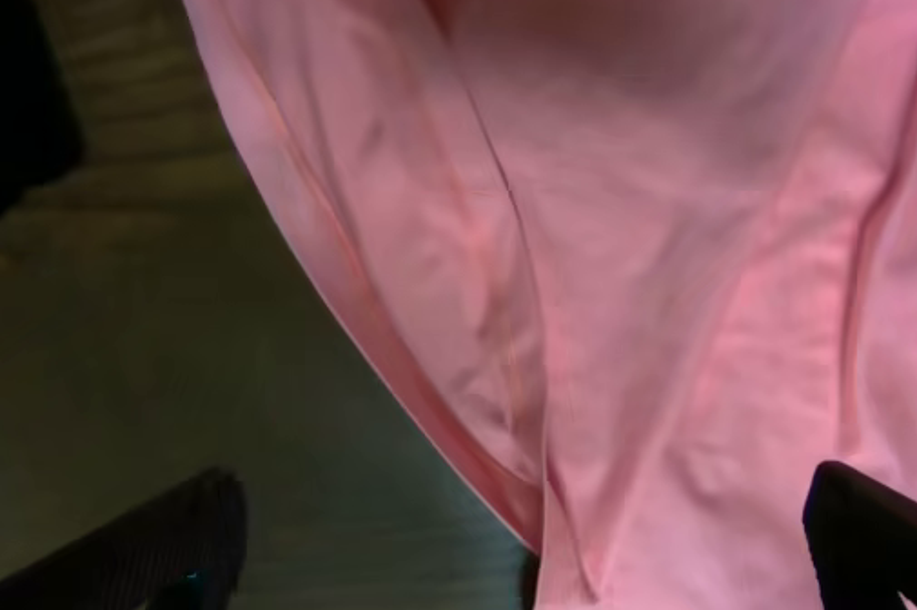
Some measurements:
Looking down the gripper's axis, the fingertips are behind the pink cloth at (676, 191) by 124mm.
The lateral shift required before the jaws line up with the pink cloth is 56mm to the right.
In the eye-in-hand camera, the up/down gap between the gripper's aim and the pink cloth is 13mm up.
